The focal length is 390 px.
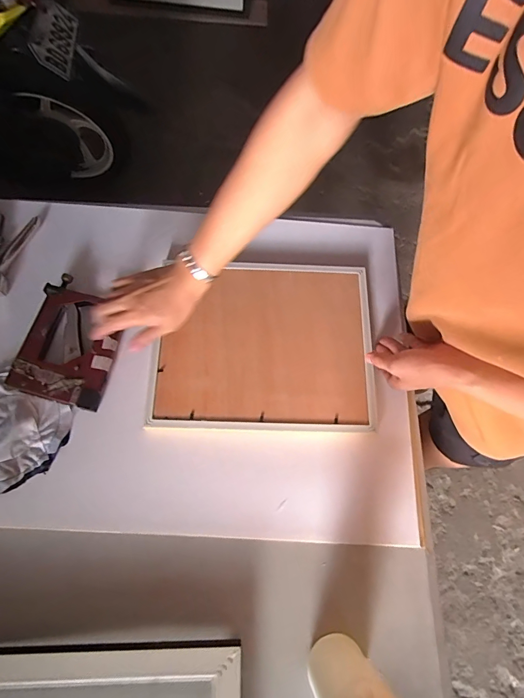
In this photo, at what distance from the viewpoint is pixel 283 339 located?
593mm

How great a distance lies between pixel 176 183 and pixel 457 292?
1891 mm

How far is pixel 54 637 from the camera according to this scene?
444 mm

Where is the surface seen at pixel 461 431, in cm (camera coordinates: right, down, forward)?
(28.7, 11.8, 55.5)

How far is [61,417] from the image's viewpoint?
53.3cm

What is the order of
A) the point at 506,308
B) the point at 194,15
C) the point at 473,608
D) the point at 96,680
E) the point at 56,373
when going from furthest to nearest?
the point at 194,15 → the point at 473,608 → the point at 56,373 → the point at 96,680 → the point at 506,308

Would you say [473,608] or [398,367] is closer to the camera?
[398,367]

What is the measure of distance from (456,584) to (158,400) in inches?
42.94

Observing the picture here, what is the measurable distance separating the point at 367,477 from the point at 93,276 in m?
0.503

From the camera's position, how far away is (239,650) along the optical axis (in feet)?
1.427

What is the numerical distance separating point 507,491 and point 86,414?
128.0cm

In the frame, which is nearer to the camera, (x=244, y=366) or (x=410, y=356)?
(x=410, y=356)

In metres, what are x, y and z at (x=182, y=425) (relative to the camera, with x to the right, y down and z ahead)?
(-0.110, 0.106, 0.531)

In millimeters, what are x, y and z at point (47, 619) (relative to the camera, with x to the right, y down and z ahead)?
(-250, 317, 451)

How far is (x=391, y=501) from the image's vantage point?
1.678 ft

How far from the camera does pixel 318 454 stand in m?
0.530

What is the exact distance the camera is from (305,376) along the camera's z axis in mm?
570

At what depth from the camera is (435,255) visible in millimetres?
341

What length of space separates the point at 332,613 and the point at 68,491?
36.8 centimetres

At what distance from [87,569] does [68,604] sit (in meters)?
0.039

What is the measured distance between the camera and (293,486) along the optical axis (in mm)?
518

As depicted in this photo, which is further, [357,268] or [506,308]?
[357,268]

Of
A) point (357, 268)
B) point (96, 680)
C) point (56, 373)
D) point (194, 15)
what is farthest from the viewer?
point (194, 15)
